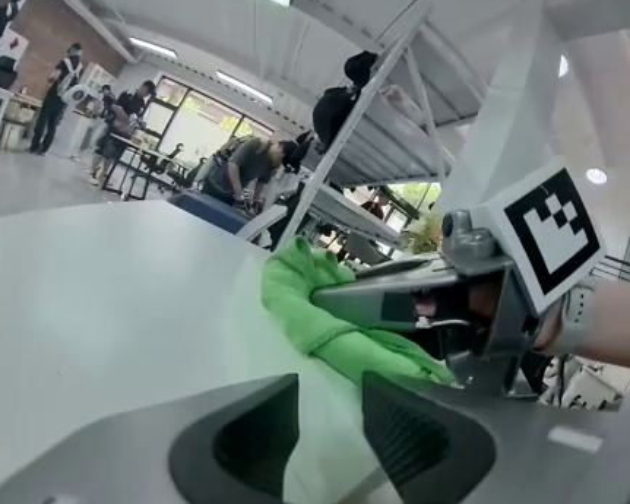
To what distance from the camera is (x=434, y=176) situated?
1069mm

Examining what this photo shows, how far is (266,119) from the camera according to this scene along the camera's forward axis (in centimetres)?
416.2

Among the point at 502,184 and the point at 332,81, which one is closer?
the point at 502,184

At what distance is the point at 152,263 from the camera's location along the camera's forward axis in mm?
240

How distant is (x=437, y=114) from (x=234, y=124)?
4.31 meters

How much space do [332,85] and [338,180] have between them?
195.6 centimetres

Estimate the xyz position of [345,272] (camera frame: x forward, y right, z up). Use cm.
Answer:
(17.1, 2.4, -1.6)

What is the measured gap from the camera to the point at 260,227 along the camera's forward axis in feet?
2.37

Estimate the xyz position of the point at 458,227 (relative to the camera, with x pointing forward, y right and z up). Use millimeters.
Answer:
(142, 104, 20)

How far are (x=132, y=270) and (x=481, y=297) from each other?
0.31 meters

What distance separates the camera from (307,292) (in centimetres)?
16.6

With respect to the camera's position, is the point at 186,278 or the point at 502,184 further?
the point at 502,184

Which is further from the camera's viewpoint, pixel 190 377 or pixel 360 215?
pixel 360 215

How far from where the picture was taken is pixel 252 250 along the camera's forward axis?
534mm

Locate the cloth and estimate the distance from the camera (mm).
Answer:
(300,311), 149 mm

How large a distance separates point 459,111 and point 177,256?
147.6 centimetres

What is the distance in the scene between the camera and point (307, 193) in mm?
712

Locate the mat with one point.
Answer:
(316, 446)

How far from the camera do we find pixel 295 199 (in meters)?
0.74
